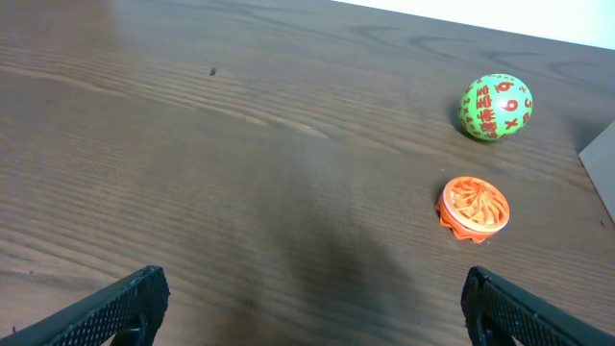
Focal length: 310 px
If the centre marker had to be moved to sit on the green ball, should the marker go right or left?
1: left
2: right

2

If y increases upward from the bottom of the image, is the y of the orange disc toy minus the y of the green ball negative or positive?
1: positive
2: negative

2

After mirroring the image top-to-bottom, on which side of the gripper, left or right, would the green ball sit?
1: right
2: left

1

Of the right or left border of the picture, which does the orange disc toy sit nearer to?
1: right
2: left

1

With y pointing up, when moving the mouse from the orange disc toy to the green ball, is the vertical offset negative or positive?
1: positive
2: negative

1

